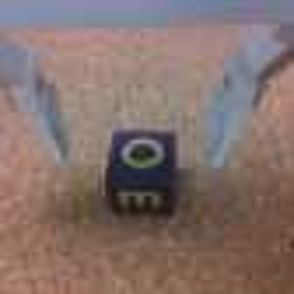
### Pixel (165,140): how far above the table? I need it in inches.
1.4

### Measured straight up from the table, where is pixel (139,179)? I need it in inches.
1.3

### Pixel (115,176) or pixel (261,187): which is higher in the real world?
pixel (115,176)

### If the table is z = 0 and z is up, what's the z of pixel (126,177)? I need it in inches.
1.3

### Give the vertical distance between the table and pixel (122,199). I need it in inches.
0.7

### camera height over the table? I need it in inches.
7.4

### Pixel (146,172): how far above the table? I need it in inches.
1.3

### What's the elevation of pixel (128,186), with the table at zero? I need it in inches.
1.1

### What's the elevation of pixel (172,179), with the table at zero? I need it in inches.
1.3

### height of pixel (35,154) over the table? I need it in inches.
0.0

